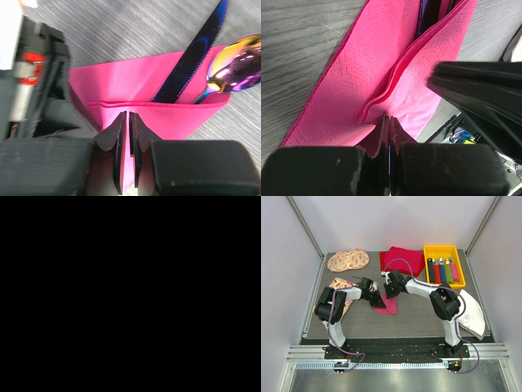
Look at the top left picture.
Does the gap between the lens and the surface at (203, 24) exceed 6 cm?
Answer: Yep.
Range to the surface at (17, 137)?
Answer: 11.5 cm.
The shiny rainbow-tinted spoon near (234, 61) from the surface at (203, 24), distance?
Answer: 4.2 cm.
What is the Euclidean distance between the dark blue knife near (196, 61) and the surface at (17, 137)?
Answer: 15.6 cm.
